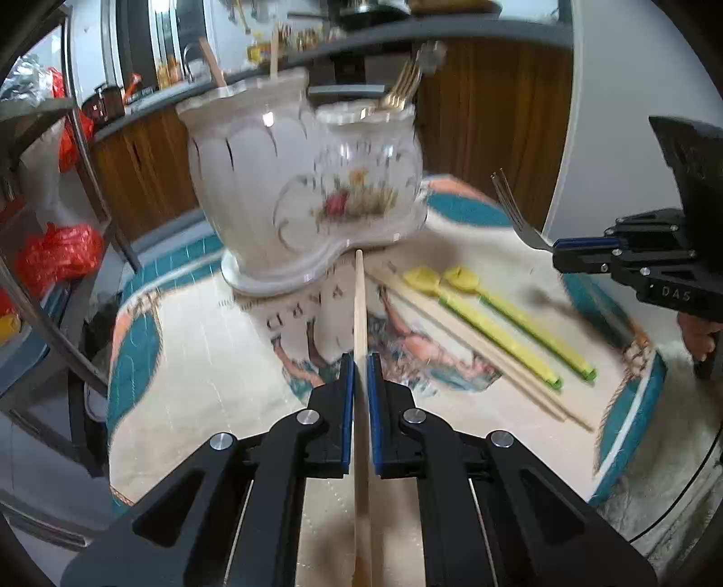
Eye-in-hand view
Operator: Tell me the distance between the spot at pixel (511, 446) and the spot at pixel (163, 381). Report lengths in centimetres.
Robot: 20.7 centimetres
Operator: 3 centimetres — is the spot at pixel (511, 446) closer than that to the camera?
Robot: no
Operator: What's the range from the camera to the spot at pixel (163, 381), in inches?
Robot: 6.2 inches
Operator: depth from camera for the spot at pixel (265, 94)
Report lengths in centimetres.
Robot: 10.9 centimetres
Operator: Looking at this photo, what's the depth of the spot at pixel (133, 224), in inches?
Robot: 45.4 inches
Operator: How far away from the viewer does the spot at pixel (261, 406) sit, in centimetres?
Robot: 14.7 centimetres
